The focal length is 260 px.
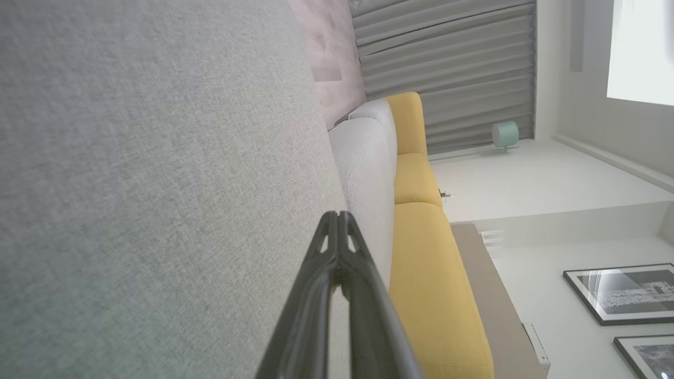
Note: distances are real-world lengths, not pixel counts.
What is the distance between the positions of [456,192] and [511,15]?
7.197 feet

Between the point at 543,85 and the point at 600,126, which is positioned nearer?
the point at 600,126

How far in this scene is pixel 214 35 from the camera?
0.583ft

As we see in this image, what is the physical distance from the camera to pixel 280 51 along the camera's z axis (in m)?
0.278

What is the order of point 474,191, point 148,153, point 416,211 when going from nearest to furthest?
point 148,153, point 416,211, point 474,191

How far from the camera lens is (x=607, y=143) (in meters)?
2.299

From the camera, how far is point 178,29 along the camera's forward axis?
148 millimetres

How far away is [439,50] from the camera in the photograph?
302.0 cm

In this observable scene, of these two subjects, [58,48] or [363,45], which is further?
[363,45]

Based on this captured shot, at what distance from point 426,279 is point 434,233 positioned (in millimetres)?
360

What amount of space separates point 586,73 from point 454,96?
4.215 ft

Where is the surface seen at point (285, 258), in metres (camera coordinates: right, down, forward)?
(-0.045, 0.050, 0.225)

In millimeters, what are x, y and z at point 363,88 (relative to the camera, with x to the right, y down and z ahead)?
(337, -1412, 3216)

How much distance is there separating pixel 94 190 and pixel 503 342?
1.350 m

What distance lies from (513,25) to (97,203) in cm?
391.6

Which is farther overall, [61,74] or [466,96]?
[466,96]

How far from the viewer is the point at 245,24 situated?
8.57 inches

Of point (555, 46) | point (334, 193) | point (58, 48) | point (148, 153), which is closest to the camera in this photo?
point (58, 48)

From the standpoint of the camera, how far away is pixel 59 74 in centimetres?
9.2

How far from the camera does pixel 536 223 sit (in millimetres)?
1785

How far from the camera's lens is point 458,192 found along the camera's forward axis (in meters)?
2.357

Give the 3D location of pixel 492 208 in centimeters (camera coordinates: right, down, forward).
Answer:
(121.0, 6.1, 197.5)

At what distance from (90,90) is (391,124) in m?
2.292
